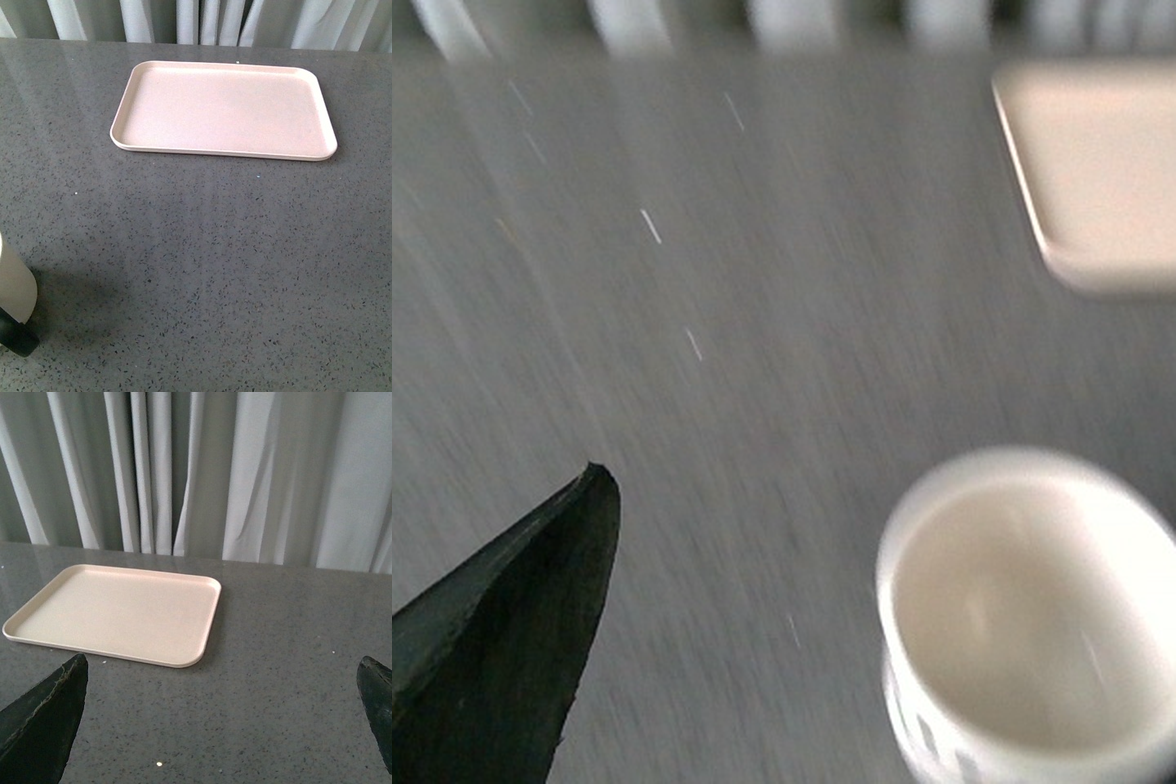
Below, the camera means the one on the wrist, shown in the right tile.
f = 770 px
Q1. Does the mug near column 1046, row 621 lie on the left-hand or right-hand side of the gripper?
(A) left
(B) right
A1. (B) right

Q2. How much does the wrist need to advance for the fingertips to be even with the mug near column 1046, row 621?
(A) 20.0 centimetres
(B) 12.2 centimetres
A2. (B) 12.2 centimetres

